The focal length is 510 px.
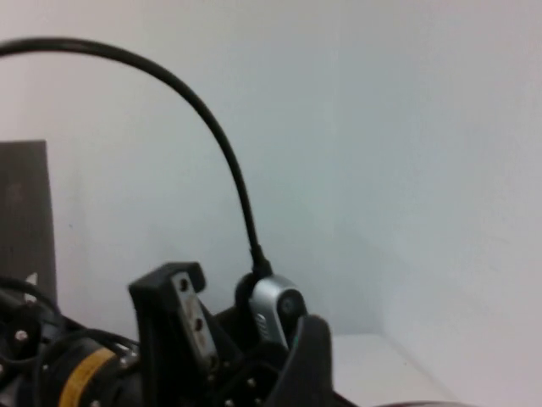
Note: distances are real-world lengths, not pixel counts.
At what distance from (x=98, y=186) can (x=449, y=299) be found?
2.074ft

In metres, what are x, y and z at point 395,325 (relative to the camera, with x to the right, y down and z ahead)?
(0.231, 0.202, 0.943)

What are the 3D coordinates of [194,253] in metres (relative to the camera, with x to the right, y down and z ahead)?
(-0.145, 0.076, 0.988)

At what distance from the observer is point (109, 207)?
950 millimetres

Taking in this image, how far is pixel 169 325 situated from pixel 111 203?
80.4cm

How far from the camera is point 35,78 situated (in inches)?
34.63

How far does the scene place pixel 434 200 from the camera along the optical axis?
79.2 centimetres

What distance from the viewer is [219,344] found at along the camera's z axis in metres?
0.205

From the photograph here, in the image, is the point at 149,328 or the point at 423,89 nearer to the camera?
the point at 149,328

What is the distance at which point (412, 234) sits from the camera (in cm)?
85.6

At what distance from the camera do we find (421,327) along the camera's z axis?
0.875 m

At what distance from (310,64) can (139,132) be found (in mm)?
336

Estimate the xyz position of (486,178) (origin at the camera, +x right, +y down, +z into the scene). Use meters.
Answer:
(0.289, -0.048, 0.690)

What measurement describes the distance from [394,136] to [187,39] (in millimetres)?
392

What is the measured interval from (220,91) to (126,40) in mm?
178

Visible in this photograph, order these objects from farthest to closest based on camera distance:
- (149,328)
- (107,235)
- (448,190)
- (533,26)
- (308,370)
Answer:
(107,235)
(448,190)
(533,26)
(149,328)
(308,370)

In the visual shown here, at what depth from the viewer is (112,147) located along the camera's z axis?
36.51 inches

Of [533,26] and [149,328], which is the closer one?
[149,328]

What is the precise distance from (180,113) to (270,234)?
0.957ft

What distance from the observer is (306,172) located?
39.58 inches

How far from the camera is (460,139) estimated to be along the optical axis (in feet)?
2.385

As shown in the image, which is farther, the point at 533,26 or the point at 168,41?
the point at 168,41

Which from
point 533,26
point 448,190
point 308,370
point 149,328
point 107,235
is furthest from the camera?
point 107,235
